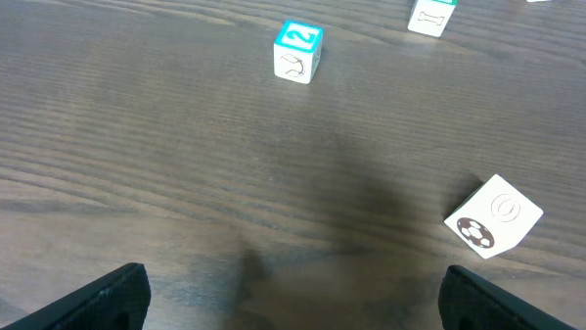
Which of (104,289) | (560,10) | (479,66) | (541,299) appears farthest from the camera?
(560,10)

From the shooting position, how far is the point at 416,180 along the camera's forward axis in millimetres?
208

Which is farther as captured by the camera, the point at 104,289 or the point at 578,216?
the point at 578,216

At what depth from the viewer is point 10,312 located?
0.534 feet

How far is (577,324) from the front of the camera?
167 millimetres

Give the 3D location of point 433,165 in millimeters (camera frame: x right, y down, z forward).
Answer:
(95, 1, 214)

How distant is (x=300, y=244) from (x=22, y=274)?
0.155m

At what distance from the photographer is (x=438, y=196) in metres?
0.202

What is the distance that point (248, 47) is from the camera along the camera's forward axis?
26.6cm

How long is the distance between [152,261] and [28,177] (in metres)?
0.104

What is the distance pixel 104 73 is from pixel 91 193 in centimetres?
10.4

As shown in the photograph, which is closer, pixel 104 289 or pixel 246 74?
pixel 104 289

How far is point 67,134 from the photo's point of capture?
218 millimetres

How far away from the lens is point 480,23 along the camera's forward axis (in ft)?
0.956

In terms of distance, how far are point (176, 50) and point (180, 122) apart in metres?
0.076

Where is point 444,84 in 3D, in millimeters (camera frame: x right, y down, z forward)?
(120, -63, 251)

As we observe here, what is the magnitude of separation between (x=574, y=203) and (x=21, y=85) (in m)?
0.399

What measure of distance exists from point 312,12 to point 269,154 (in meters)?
0.157

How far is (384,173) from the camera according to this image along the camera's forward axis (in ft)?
0.688

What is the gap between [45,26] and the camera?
0.893 feet

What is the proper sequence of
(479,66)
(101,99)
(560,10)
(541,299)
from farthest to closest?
(560,10) → (479,66) → (101,99) → (541,299)

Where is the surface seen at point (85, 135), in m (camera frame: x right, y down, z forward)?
(-0.144, -0.020, 0.218)

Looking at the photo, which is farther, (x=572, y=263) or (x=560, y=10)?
(x=560, y=10)
